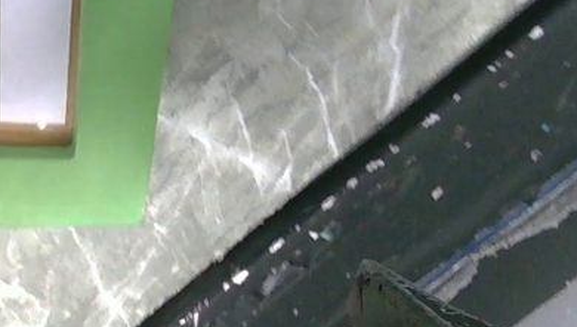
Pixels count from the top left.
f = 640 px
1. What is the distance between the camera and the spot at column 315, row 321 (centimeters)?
approx. 24.2 cm
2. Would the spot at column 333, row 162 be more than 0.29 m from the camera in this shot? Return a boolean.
false
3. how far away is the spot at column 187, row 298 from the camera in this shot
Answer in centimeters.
approx. 21.7 cm
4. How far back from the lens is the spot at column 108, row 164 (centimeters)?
approx. 16.4 cm
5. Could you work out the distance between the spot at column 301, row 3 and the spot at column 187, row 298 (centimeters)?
approx. 10.5 cm
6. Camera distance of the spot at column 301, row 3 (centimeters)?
approx. 18.0 cm
